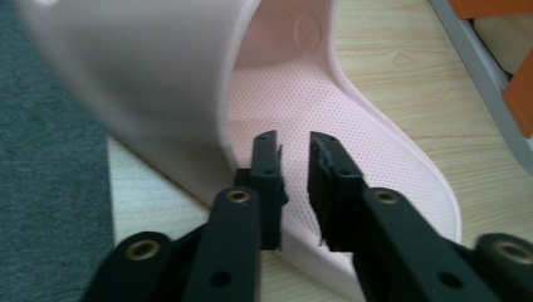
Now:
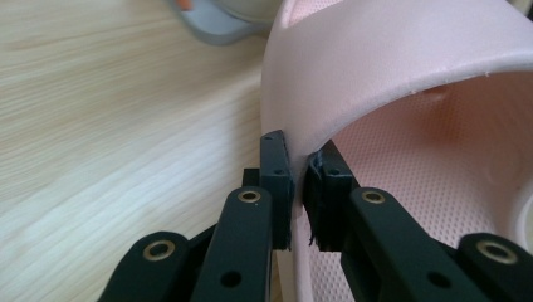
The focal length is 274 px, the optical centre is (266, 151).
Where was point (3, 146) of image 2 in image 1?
hidden
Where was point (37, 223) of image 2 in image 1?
out of view
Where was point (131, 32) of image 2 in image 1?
[469, 143]
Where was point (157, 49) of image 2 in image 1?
[490, 168]
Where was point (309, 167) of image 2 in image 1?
on the gripper
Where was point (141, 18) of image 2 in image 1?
[475, 130]
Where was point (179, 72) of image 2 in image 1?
[508, 198]
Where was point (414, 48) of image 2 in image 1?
out of view
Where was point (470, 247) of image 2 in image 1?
on the gripper
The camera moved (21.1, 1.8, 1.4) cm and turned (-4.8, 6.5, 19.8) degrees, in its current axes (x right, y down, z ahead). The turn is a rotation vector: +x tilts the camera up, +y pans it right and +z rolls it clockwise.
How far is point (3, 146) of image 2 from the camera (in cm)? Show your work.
Same point in image 1: hidden, so can't triangulate
Depth ~ 15.1 cm
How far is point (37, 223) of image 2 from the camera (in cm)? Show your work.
Same point in image 1: out of view, so can't triangulate
Depth ~ 14.3 cm
